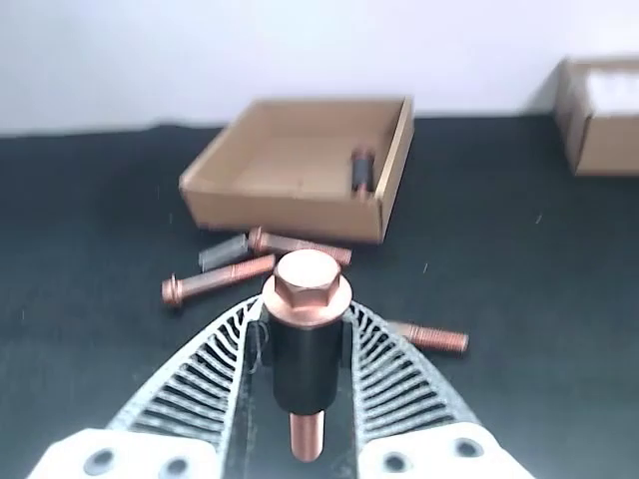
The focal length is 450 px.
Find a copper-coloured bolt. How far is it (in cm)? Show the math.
Pixel: (176, 289)
Opposite edges: (162, 295), (271, 254)
Size in pixels = sqrt((271 - 162)^2 + (295 - 254)^2) = 116 px
True size ≈ 7.6 cm
Distance = focal length * true size / size in pixels = 450 * 7.6 / 116 = 29.5 cm
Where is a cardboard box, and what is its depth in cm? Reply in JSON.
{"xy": [274, 172], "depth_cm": 40.0}
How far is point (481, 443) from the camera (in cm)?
7.7
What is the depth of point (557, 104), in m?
0.410
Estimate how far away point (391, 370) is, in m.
0.101
